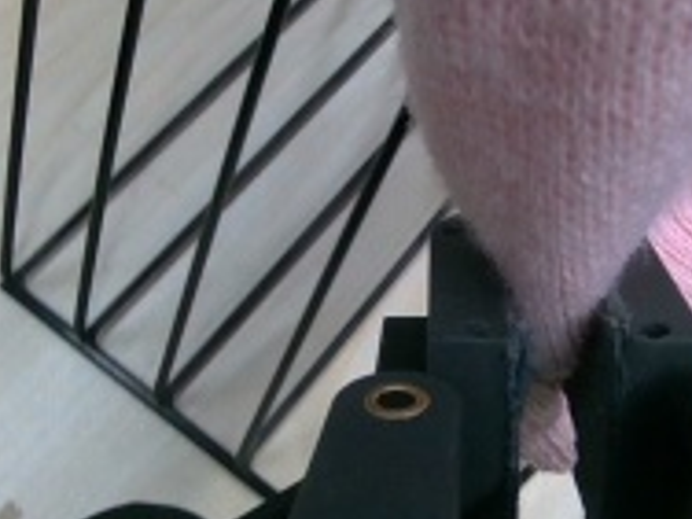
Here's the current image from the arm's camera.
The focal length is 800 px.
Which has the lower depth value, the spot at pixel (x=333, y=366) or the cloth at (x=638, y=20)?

The cloth at (x=638, y=20).

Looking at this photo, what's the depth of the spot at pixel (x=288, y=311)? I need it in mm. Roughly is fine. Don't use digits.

Two hundred seventy-five millimetres.

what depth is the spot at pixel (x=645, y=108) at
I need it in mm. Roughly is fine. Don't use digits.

Seventy millimetres.

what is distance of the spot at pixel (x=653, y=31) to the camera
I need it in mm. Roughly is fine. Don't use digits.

Sixty-five millimetres.

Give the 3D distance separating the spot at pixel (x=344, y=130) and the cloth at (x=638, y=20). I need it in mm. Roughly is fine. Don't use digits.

Two hundred thirty-eight millimetres.

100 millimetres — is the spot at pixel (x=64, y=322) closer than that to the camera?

No.

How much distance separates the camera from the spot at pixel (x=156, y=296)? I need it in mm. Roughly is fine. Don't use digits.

Two hundred seventy-seven millimetres.

